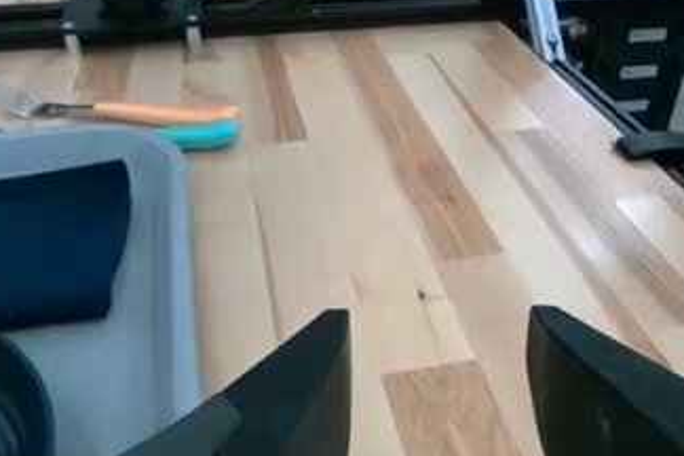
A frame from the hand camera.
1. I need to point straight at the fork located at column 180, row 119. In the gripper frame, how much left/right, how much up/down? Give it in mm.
The alignment correction needed for the fork located at column 180, row 119 in the end effector's frame is 161 mm to the left and 46 mm down.
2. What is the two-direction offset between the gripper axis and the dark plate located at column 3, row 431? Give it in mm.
Move 159 mm to the left and 113 mm down.
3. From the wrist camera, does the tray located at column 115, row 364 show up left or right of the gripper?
From what I can see, left.
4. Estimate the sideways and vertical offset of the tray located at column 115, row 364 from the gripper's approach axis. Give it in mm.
In gripper coordinates, pointing the fingers straight at the tray located at column 115, row 364 calls for a shift of 134 mm to the left and 113 mm down.
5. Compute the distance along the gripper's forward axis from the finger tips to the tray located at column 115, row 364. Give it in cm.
17.4 cm or so.
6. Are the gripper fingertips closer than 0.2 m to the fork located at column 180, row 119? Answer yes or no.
no
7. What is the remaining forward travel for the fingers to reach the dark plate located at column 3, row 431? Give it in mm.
123 mm or so.
